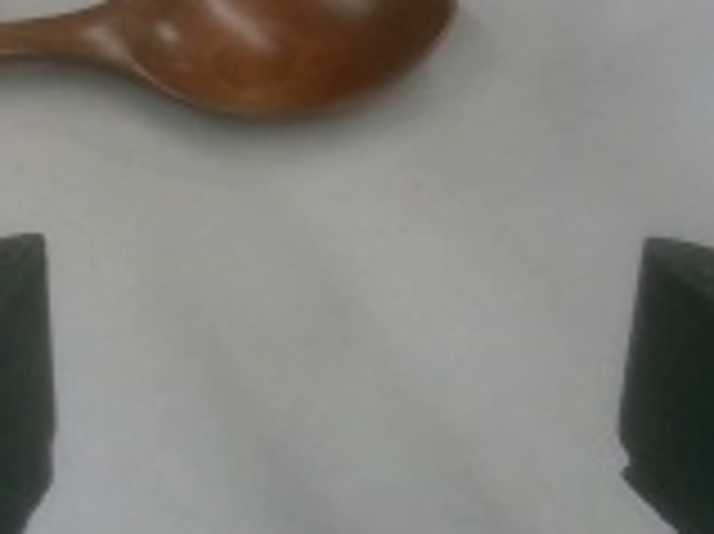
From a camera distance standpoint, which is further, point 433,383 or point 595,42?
point 595,42

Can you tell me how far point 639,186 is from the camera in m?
0.207

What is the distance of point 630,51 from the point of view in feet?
0.717

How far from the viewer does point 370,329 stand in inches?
7.42

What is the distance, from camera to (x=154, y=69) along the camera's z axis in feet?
0.615

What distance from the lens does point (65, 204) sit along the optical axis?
18.9 centimetres

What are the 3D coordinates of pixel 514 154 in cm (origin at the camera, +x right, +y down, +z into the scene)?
(3.2, -2.3, 20.6)

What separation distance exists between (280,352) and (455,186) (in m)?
0.050

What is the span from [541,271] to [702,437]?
0.109m

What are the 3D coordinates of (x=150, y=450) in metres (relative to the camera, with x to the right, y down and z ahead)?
(-0.037, 0.033, 0.175)

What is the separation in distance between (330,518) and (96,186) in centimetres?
7.8

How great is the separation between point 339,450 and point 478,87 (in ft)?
0.273

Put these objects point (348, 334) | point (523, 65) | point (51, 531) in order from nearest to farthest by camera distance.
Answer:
point (51, 531)
point (348, 334)
point (523, 65)

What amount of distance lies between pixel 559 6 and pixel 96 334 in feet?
0.405

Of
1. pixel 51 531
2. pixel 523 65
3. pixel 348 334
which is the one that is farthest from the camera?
pixel 523 65

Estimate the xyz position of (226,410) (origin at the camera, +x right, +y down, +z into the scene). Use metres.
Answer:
(-0.024, 0.026, 0.179)

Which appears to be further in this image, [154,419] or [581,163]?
[581,163]

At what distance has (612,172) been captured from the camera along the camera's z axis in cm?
20.7

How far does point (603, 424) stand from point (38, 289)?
0.127m

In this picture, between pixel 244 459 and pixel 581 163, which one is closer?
pixel 244 459

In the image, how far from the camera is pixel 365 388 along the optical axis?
0.184 metres

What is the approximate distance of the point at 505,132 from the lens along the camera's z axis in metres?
0.207

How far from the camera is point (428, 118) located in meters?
0.206
